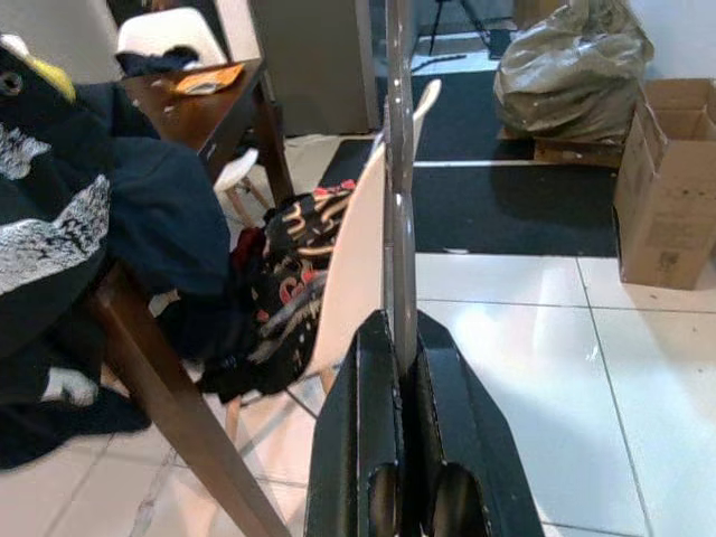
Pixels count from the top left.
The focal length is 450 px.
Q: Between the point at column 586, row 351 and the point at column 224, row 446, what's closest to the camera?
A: the point at column 224, row 446
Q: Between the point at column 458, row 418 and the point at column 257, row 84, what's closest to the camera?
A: the point at column 458, row 418
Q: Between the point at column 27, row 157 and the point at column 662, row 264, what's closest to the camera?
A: the point at column 27, row 157
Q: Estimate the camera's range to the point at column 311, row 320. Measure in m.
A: 0.569 m
